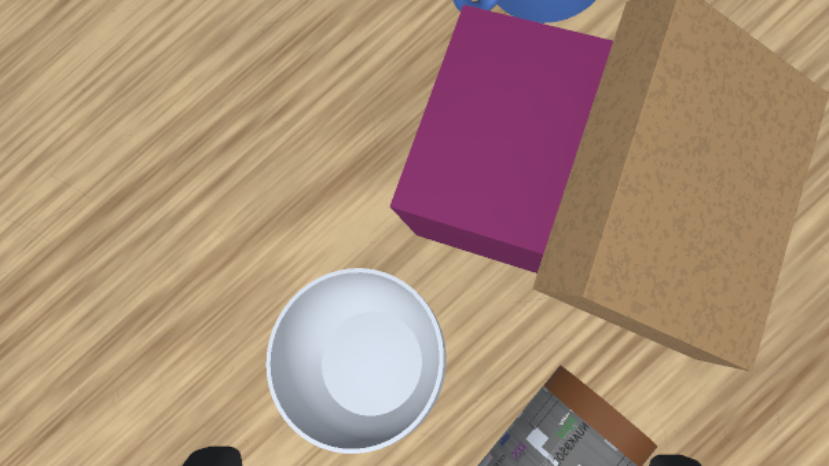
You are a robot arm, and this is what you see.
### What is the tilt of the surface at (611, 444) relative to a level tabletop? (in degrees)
23

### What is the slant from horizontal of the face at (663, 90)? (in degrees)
41

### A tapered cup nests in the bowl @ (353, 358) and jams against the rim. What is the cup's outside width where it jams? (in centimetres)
10.0

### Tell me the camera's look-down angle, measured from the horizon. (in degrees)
73

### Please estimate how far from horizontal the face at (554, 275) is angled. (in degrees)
49

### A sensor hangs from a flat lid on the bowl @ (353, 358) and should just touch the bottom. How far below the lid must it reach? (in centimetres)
4.1

